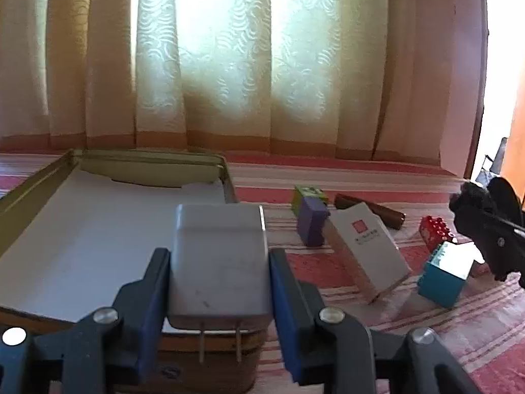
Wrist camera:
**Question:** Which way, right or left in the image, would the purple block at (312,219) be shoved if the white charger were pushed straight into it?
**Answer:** right

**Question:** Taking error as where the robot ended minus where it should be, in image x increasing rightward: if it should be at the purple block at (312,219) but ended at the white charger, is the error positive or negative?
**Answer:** negative

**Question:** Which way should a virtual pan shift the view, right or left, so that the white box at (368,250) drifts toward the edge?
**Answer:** left

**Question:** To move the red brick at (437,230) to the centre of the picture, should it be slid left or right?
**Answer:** left

